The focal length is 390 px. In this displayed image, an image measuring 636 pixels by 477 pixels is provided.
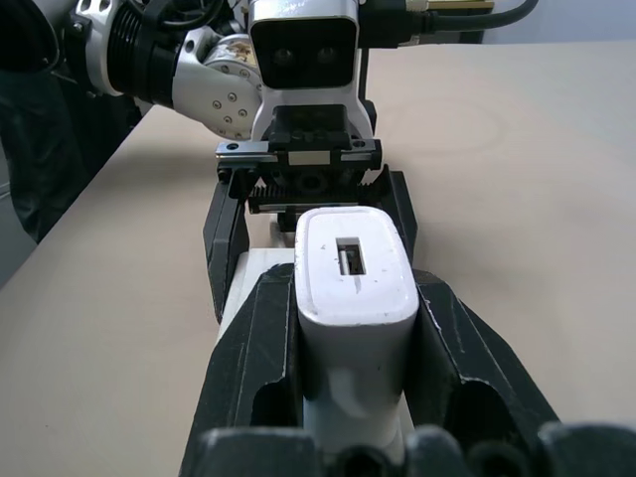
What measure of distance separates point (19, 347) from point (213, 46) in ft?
0.616

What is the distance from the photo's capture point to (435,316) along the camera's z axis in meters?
0.072

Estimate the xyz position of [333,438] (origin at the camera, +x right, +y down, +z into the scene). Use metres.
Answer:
(0.005, 0.043, 0.084)

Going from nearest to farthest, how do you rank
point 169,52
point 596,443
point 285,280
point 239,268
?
1. point 596,443
2. point 285,280
3. point 239,268
4. point 169,52

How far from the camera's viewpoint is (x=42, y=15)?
21.3cm

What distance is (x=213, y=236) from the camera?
5.83 inches

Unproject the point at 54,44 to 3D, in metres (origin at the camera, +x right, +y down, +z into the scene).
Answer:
(-0.147, -0.110, 0.223)

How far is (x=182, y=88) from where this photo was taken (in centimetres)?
23.7

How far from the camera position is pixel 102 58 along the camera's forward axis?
0.225 metres

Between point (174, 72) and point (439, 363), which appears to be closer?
point (439, 363)

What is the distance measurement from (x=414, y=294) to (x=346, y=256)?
1.7 cm

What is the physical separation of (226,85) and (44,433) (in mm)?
190

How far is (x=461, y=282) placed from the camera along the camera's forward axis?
18.9cm

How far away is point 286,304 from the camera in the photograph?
0.075 m

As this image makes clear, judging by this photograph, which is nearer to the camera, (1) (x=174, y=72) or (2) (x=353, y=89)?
(2) (x=353, y=89)

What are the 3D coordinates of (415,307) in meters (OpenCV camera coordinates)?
(0.019, 0.013, 0.070)

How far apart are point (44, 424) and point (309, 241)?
0.126 metres

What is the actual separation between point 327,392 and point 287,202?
111 mm

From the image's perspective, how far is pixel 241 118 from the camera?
24.4 cm

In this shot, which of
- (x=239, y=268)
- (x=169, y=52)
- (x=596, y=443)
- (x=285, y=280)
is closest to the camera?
(x=596, y=443)

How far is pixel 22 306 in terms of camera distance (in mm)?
185

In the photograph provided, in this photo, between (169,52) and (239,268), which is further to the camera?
(169,52)
